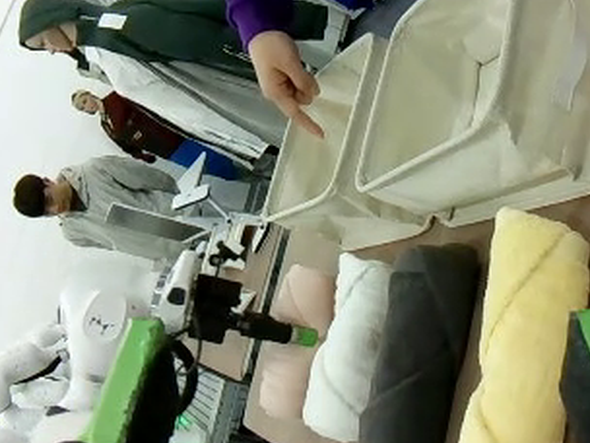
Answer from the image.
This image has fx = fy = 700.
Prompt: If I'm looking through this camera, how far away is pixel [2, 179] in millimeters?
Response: 5408 mm

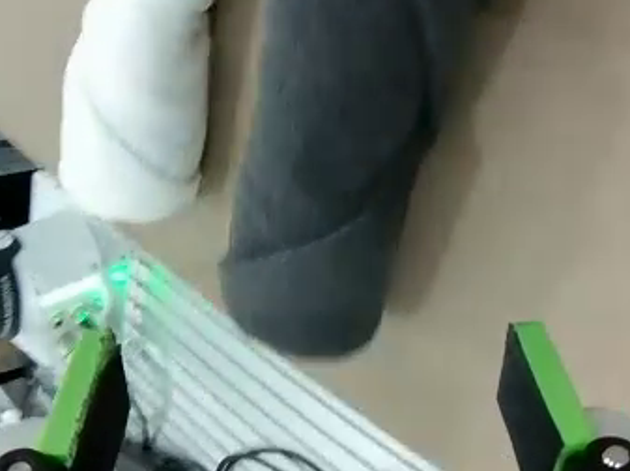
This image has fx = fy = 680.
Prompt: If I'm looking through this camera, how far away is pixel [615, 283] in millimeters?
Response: 264 mm

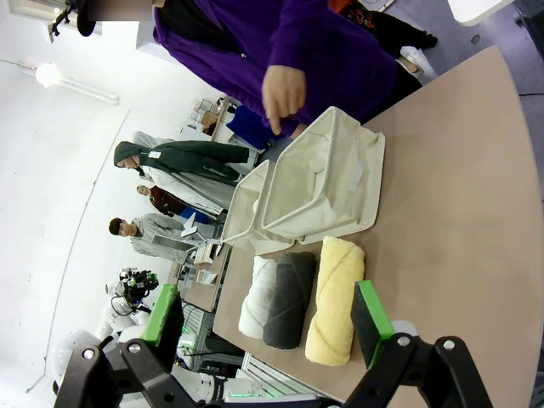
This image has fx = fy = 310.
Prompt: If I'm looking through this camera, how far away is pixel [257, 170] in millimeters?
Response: 939 mm

